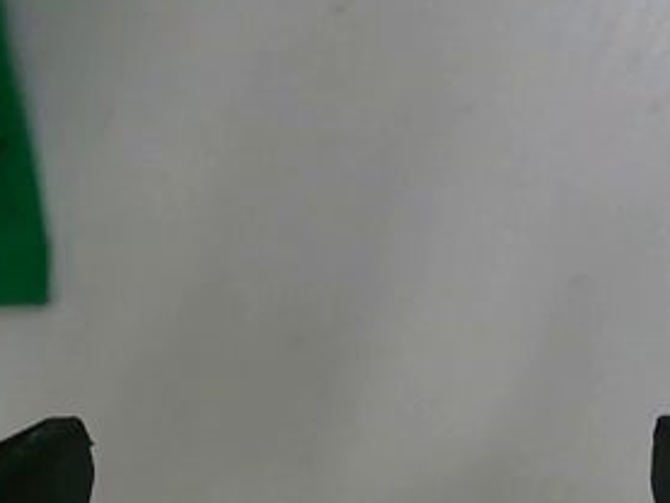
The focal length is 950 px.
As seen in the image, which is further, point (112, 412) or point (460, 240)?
point (112, 412)

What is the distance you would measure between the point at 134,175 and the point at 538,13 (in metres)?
0.131

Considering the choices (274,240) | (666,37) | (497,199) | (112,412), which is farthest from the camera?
(112,412)

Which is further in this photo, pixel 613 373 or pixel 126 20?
pixel 126 20

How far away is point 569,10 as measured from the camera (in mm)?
231

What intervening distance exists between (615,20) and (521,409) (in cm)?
9.9

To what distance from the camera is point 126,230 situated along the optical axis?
29.8 centimetres

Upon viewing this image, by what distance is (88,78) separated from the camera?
0.994 ft

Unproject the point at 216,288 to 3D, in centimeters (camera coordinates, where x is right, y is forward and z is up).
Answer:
(-3.5, 28.4, -1.2)

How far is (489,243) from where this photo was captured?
0.243m

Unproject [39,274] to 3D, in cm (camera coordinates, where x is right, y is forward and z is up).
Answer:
(-9.5, 31.4, -0.8)

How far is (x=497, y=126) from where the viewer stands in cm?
24.1

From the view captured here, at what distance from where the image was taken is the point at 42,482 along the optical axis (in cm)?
13.4

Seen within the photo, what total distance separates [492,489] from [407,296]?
56 mm

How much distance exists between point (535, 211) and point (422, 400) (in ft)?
0.195

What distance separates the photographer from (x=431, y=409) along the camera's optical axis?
253 millimetres

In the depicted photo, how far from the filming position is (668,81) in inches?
8.67

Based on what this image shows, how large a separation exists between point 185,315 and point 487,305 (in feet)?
0.316

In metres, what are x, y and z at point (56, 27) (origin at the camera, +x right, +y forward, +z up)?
(-0.086, 0.308, 0.069)

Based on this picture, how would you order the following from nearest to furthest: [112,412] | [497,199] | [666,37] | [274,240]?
1. [666,37]
2. [497,199]
3. [274,240]
4. [112,412]

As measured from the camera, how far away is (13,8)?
31.6cm

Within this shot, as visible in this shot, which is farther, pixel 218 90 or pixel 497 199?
pixel 218 90

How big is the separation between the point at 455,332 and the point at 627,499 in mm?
61
